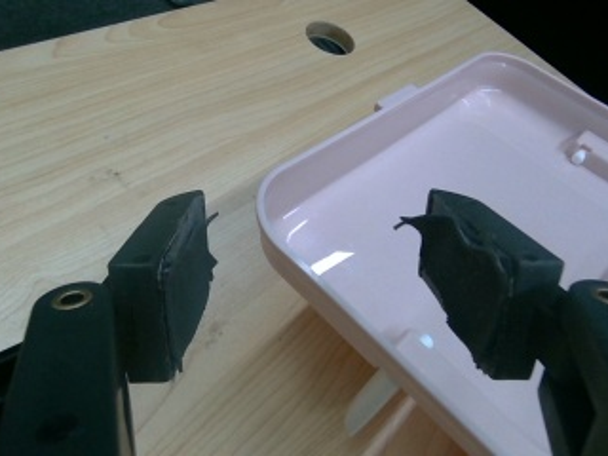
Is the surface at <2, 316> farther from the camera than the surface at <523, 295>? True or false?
True

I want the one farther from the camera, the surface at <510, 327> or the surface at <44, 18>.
The surface at <44, 18>

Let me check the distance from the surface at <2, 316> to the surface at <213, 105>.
191 millimeters

